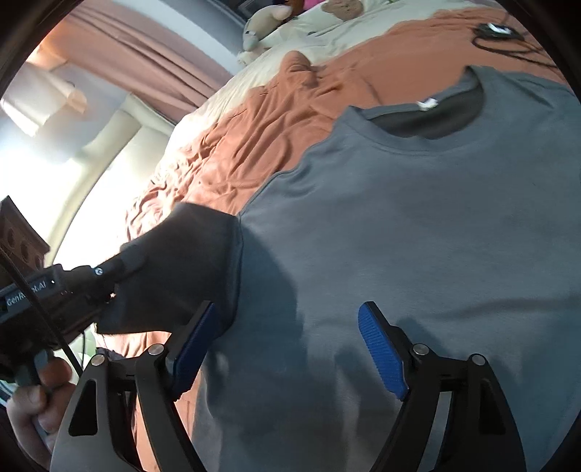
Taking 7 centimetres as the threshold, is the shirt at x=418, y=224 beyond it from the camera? yep
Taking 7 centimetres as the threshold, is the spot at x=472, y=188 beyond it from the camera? yep
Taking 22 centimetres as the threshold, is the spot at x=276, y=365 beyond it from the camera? nope
